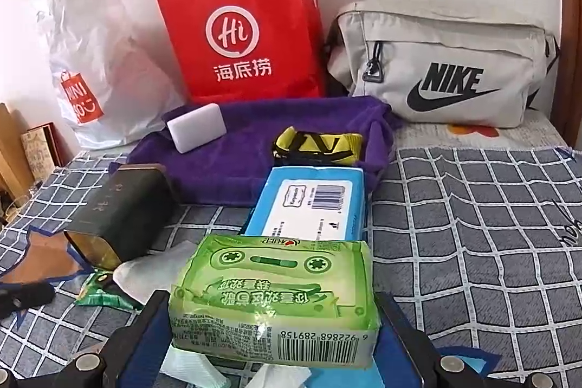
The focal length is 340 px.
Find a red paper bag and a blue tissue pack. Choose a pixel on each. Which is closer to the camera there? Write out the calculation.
Red paper bag: at (243, 18), depth: about 43.2 cm
Blue tissue pack: at (304, 201), depth: about 27.7 cm
Depths: 27.7 < 43.2
Closer: blue tissue pack
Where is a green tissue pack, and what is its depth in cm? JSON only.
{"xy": [262, 299], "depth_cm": 10.4}
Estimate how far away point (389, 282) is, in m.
0.266
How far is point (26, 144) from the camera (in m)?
0.834
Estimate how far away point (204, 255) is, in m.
0.127
